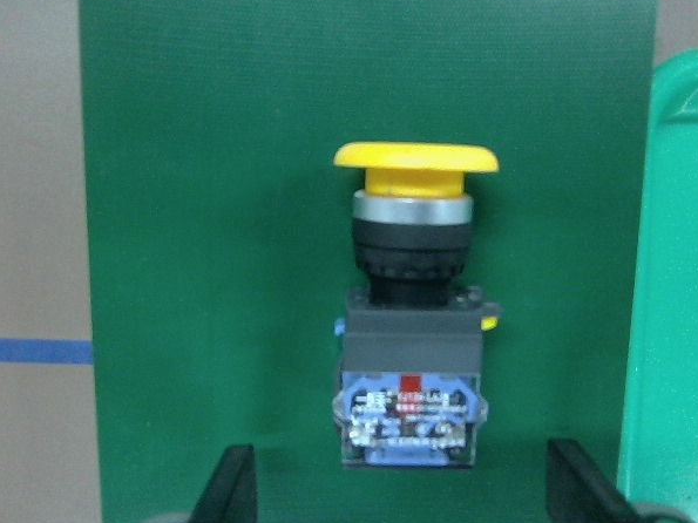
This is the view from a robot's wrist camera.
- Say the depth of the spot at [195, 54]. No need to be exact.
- 15 centimeters
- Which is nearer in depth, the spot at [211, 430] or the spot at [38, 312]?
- the spot at [211, 430]
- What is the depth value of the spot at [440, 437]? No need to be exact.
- 13 centimeters
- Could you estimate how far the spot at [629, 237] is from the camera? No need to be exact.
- 15 centimeters
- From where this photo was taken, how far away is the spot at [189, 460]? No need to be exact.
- 16 centimeters
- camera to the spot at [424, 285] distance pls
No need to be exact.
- 13 centimeters
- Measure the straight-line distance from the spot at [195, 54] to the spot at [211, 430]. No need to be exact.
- 10 centimeters
